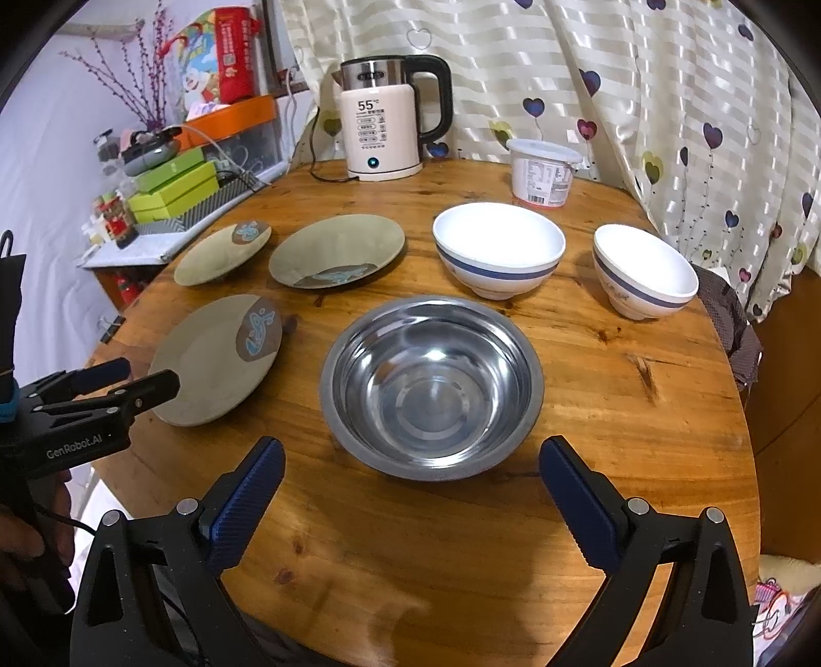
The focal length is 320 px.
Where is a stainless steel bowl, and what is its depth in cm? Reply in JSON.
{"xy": [431, 385], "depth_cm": 21.6}
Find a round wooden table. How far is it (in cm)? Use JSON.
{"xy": [642, 390], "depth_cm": 19.8}
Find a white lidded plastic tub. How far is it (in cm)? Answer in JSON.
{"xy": [544, 172], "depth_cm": 36.1}
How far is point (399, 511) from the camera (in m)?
0.16
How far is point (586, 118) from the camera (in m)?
0.46
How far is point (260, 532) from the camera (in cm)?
15.4
